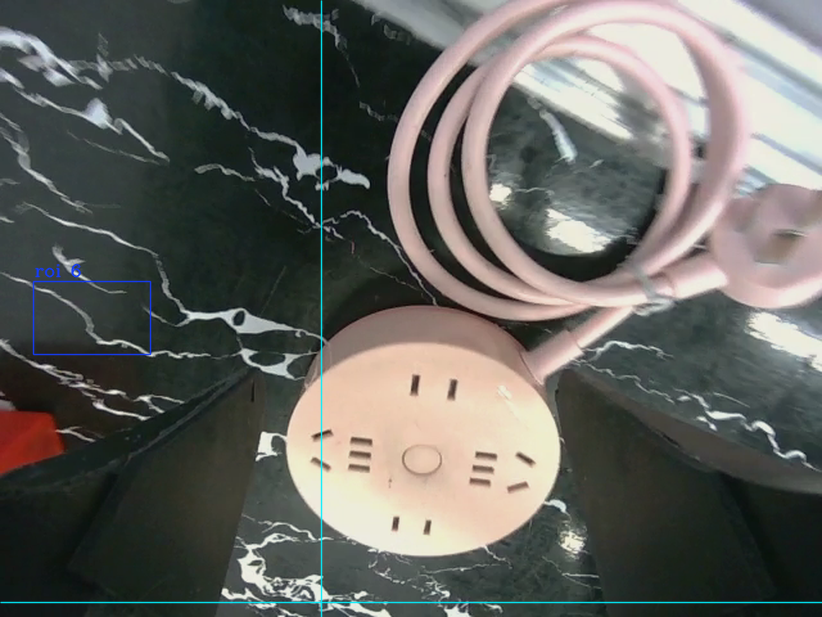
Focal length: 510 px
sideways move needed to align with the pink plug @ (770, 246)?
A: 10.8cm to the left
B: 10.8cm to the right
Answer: B
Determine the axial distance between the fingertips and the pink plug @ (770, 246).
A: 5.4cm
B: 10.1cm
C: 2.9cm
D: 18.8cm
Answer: C
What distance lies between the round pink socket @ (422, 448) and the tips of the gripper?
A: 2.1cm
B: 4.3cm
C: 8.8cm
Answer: B
